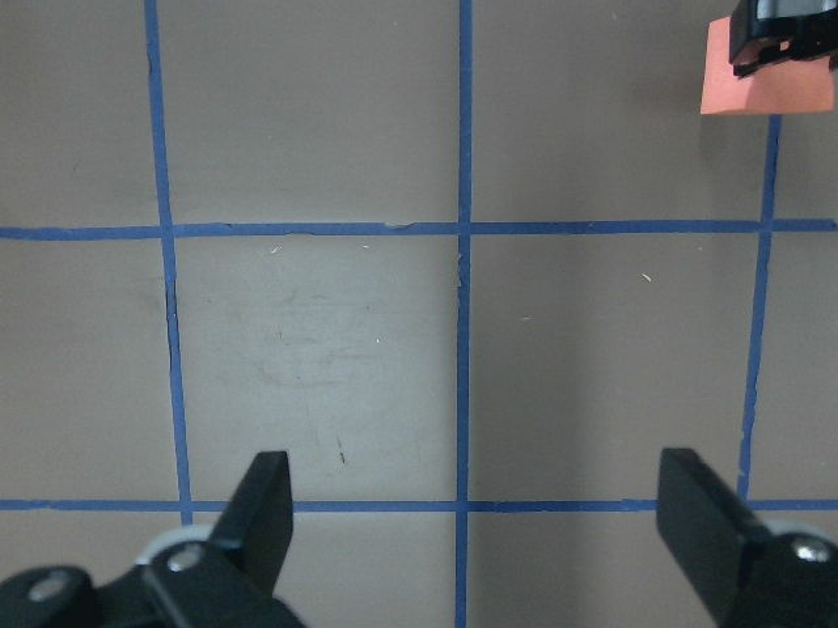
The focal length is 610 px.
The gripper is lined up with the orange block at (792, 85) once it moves 0.216 m right and 0.133 m up.
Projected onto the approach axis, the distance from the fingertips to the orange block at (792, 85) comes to 0.272 m.
